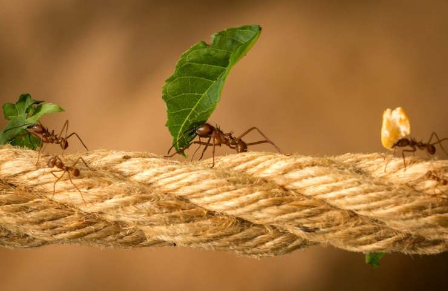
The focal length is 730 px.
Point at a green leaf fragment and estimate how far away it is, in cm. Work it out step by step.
Position in the image: (202, 80)
Opposite edges: (169, 131), (242, 26)
Size in the image = sqrt((242 - 169)**2 + (131 - 26)**2) = 128 px
True size ~ 2.0 cm
Distance from the camera = focal length * true size / size in the image = 730 * 2.0 / 128 = 11.4 cm
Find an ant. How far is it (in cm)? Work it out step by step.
Position in the image: (221, 140)
Opposite edges: (168, 150), (275, 143)
Size in the image = sqrt((275 - 168)**2 + (150 - 143)**2) = 107 px
True size ~ 1.9 cm
Distance from the camera = focal length * true size / size in the image = 730 * 1.9 / 107 = 13.0 cm
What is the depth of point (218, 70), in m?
0.11
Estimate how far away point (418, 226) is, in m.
0.10
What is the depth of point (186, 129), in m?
0.12
